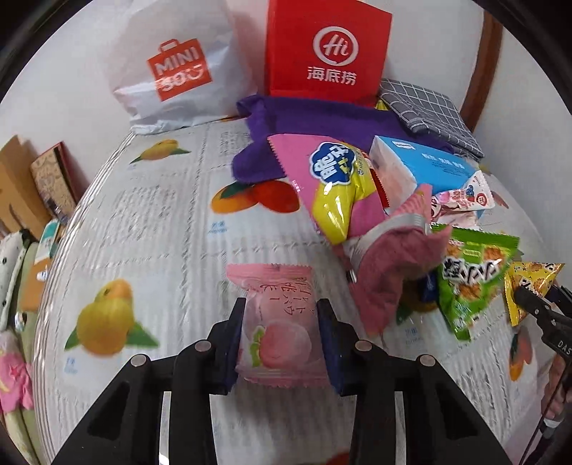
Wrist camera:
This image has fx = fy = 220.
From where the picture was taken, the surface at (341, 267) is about 16.3 cm away.
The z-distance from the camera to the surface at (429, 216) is 11.4 cm.
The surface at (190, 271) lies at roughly 15.1 cm from the camera.
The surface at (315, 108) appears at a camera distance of 34.2 cm.
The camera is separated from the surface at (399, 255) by 10.5 cm.
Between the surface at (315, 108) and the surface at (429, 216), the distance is 33.0 cm.
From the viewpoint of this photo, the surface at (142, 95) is 23.7 cm away.
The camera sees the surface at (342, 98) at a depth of 34.6 cm.
